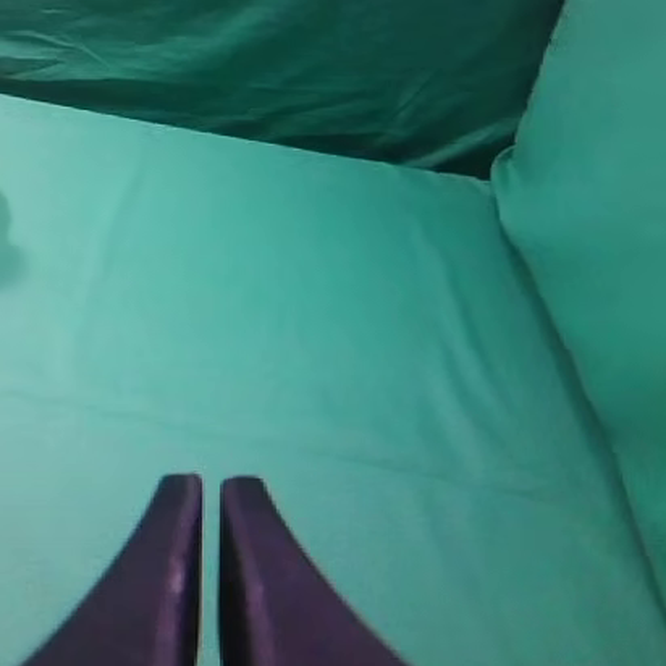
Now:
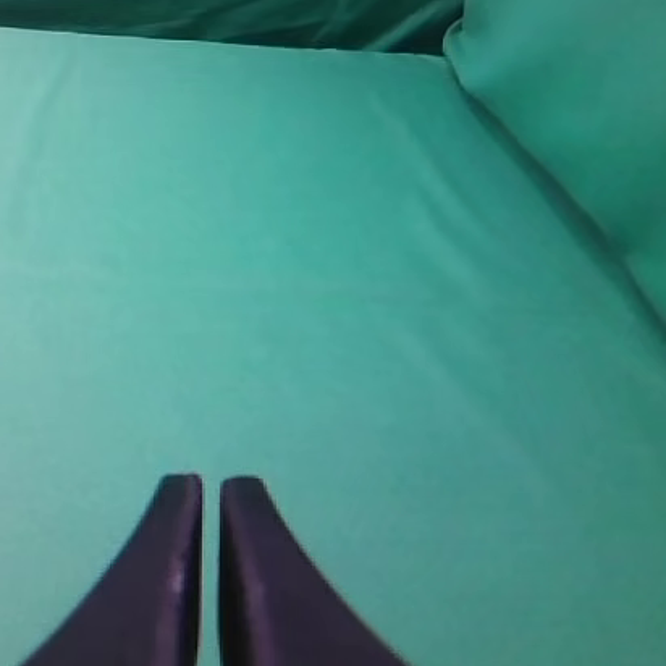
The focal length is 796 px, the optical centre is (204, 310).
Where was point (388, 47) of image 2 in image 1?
[439, 164]
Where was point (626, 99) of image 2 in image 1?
[634, 312]
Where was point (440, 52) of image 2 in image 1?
[487, 177]
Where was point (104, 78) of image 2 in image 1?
[174, 183]
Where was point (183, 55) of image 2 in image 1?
[248, 161]
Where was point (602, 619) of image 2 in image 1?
out of view
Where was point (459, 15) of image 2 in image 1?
[510, 143]
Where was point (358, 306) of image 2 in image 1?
[370, 472]
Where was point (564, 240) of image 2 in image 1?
[566, 416]
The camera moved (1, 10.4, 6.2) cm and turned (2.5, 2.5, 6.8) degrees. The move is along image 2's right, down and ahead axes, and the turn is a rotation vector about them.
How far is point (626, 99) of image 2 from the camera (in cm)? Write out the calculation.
In image 1: (634, 312)
Lens distortion: small
Without the rotation = (634, 312) rotated by (-2.5, -2.5, -6.8) degrees = (589, 298)
Shift in y = 298 - 99 = 199 px
Pixels from centre = 298 - 310 = -12 px
Depth = (focal length * move down - pixels from centre * move ahead) / shift = (796 * 10.4 - (-12) * 6.2) / 199 = (8278.4 - (-74.4)) / 199 = 8352.8 / 199 = 42.0 cm
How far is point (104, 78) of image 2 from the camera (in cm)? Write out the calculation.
In image 1: (174, 183)
Lens distortion: small
Without the rotation = (174, 183) rotated by (-2.5, -2.5, -6.8) degrees = (127, 224)
Shift in y = 224 - 78 = 146 px
Pixels from centre = 224 - 310 = -86 px
Depth = (focal length * move down - pixels from centre * move ahead) / shift = (796 * 10.4 - (-86) * 6.2) / 146 = (8278.4 - (-533.2)) / 146 = 8811.6 / 146 = 60.4 cm
